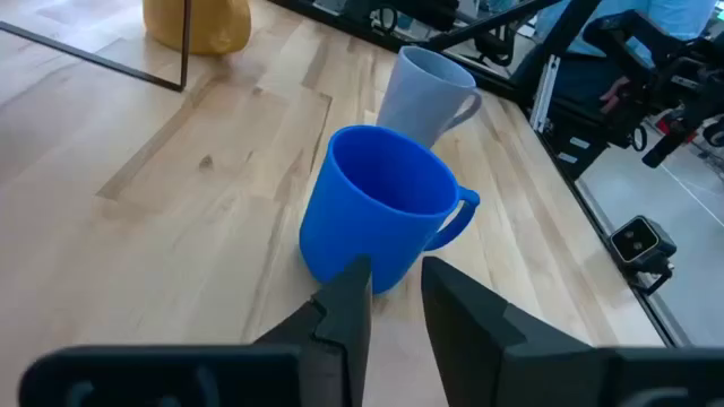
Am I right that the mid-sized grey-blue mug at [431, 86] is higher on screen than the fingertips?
Yes.
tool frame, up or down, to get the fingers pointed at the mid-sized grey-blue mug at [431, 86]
In gripper coordinates, the vertical direction toward the mid-sized grey-blue mug at [431, 86] is up.
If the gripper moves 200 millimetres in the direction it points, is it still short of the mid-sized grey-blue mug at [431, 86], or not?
yes
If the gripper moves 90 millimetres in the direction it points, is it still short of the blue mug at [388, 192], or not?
yes
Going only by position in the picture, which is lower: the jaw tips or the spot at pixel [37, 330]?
The spot at pixel [37, 330] is lower in the picture.
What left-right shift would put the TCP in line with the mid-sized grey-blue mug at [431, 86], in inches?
Seen from the wrist camera, the mid-sized grey-blue mug at [431, 86] is offset from the fingertips by 2.5 inches right.
